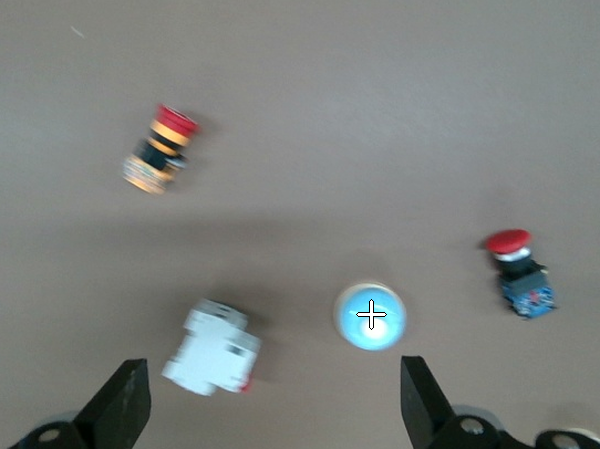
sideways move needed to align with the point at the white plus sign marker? 0.075 meters right.
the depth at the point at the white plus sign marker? 0.384 meters.
